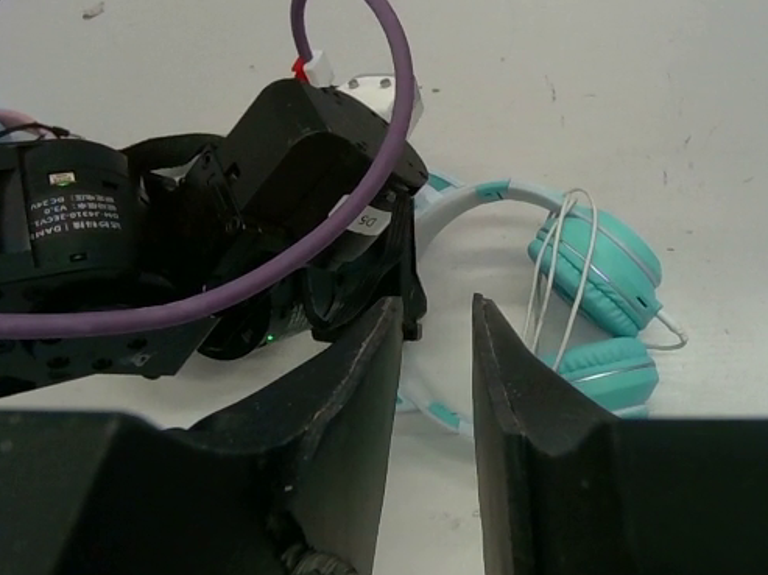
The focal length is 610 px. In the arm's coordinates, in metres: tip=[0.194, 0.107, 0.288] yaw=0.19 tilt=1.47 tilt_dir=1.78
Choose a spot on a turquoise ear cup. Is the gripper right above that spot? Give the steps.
Turquoise ear cup: at (620, 303)
Going straight down, the gripper lands at: (519, 515)
Offset right in the image ≈ 0.072 m
Offset up in the image ≈ 0.107 m
Image right, in the arm's axes = (cos(yaw), sin(yaw)) = (cos(0.19), sin(0.19)) = (0.982, 0.189)
Image up, in the arm's axes = (-sin(yaw), cos(yaw)) = (-0.189, 0.982)
Move = offset right × image right + offset up × image up = 0.072 × (0.982, 0.189) + 0.107 × (-0.189, 0.982) = (0.050, 0.119) m
New position = tip + move = (0.194, 0.107) + (0.050, 0.119) = (0.244, 0.226) m
Length of the move = √(0.050² + 0.119²) = 0.129 m
Lined up (within 0.02 m)? 0.129 ≥ 0.02, so no
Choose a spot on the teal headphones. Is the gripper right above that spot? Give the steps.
Teal headphones: at (595, 264)
Going straight down, the gripper lands at: (519, 515)
Offset right in the image ≈ 0.058 m
Offset up in the image ≈ 0.129 m
Image right, in the arm's axes = (cos(yaw), sin(yaw)) = (cos(0.19), sin(0.19)) = (0.982, 0.189)
Image up, in the arm's axes = (-sin(yaw), cos(yaw)) = (-0.189, 0.982)
Move = offset right × image right + offset up × image up = 0.058 × (0.982, 0.189) + 0.129 × (-0.189, 0.982) = (0.033, 0.138) m
New position = tip + move = (0.194, 0.107) + (0.033, 0.138) = (0.227, 0.245) m
Length of the move = √(0.033² + 0.138²) = 0.142 m
Lined up (within 0.02 m)? 0.142 ≥ 0.02, so no
